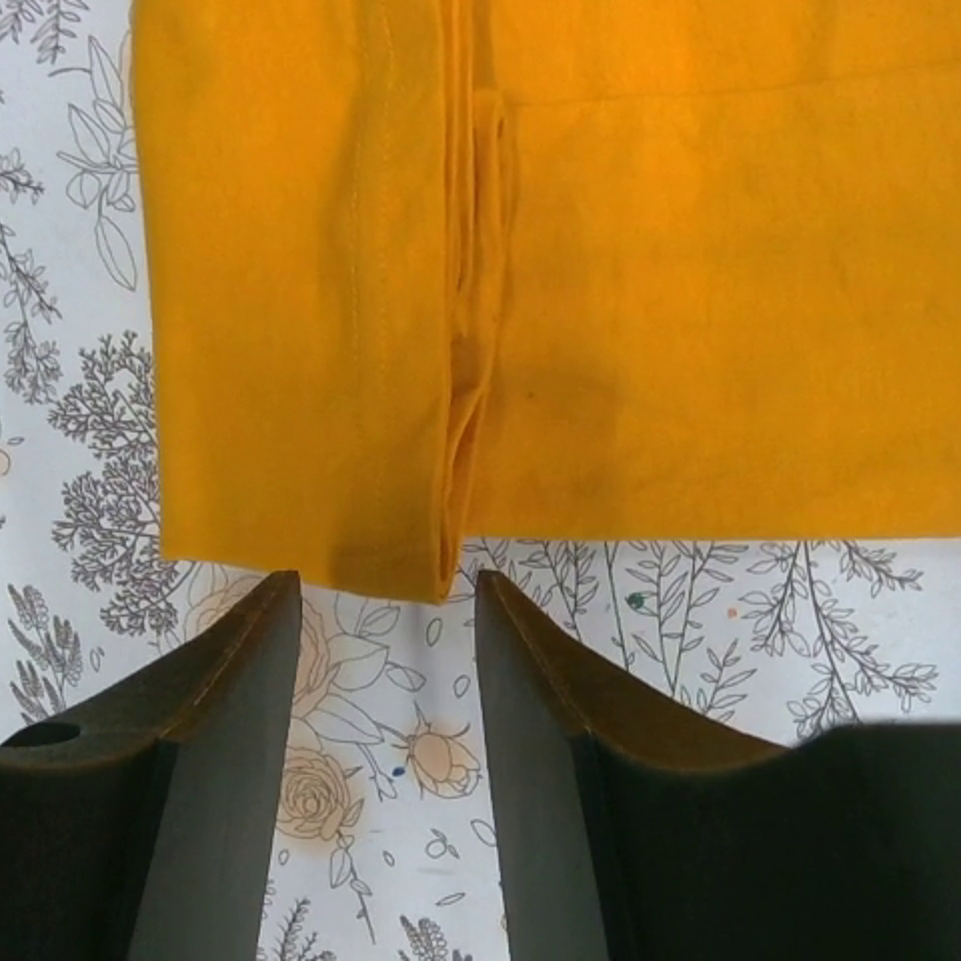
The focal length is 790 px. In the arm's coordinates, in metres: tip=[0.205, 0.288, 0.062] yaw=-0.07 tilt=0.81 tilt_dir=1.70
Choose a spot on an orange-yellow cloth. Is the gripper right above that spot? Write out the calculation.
Orange-yellow cloth: at (733, 225)
Where the gripper would land: (408, 567)
Error right in the image ≈ 0.068 m
Error up in the image ≈ 0.074 m
Image right, in the arm's axes = (cos(yaw), sin(yaw)) = (cos(-0.07), sin(-0.07)) = (0.998, -0.070)
Image up, in the arm's axes = (-sin(yaw), cos(yaw)) = (0.070, 0.998)
Move = error right · image right + error up · image up = 0.068 · (0.998, -0.070) + 0.074 · (0.070, 0.998) = (0.073, 0.069) m
Goal = tip + move = (0.205, 0.288) + (0.073, 0.069) = (0.278, 0.357) m
Distance to move = √(0.073² + 0.069²) = 0.100 m
Lined up (within 0.02 m)? 0.100 ≥ 0.02, so no
